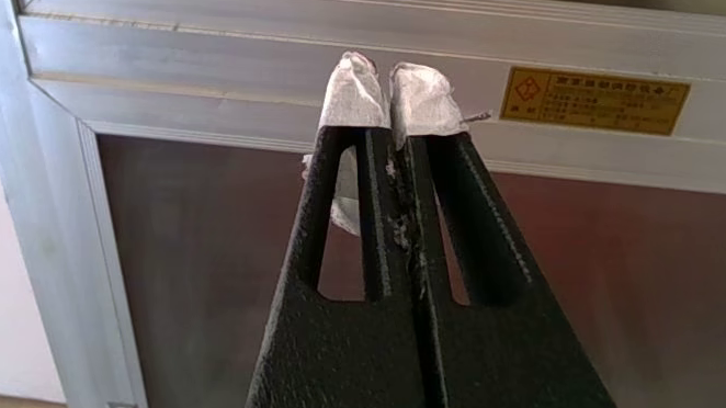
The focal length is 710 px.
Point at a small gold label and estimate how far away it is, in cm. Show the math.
Pixel: (599, 101)
Endpoints: (505, 91), (681, 109)
Apparent span = sqrt((681 - 505)^2 + (109 - 91)^2) = 177 px
True span ≈ 9.0 cm
Depth = focal length * true span / apparent span = 710 * 9.0 / 177 = 36.1 cm
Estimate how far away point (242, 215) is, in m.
0.438
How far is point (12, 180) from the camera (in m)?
0.442
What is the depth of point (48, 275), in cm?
49.2
